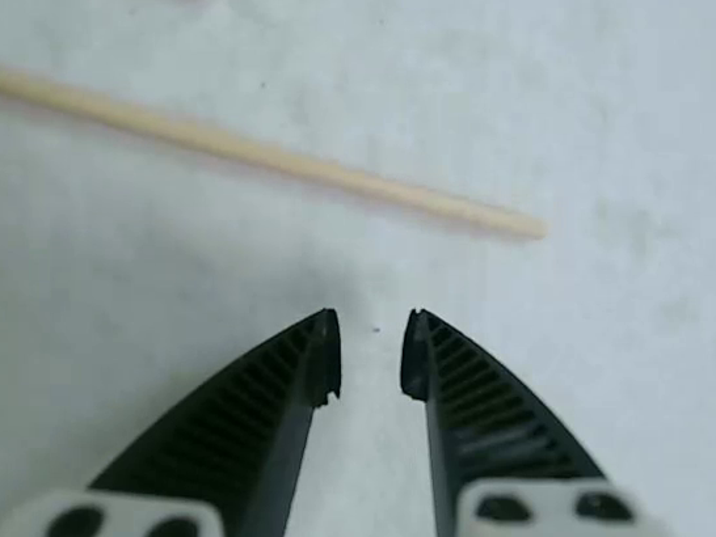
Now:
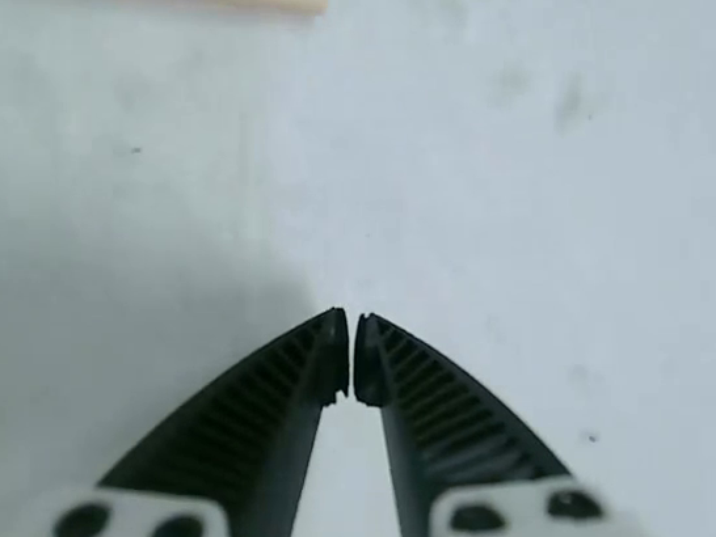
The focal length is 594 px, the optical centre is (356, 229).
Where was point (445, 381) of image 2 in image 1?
on the gripper
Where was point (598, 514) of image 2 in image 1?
on the gripper
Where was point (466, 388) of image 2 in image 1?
on the gripper
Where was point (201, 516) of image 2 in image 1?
on the gripper
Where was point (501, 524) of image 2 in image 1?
on the gripper
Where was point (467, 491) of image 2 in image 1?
on the gripper
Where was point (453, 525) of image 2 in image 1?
on the gripper
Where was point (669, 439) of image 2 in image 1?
out of view
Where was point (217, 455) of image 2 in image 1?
on the gripper
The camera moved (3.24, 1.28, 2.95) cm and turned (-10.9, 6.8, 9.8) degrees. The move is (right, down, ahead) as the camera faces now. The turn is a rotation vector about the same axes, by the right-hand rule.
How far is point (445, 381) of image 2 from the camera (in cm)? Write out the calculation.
Match in image 1: it moves with the camera, so can't triangulate
Depth by eye ≈ 10.4 cm
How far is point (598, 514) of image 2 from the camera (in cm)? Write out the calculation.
Match in image 1: it moves with the camera, so can't triangulate
Depth by eye ≈ 7.6 cm
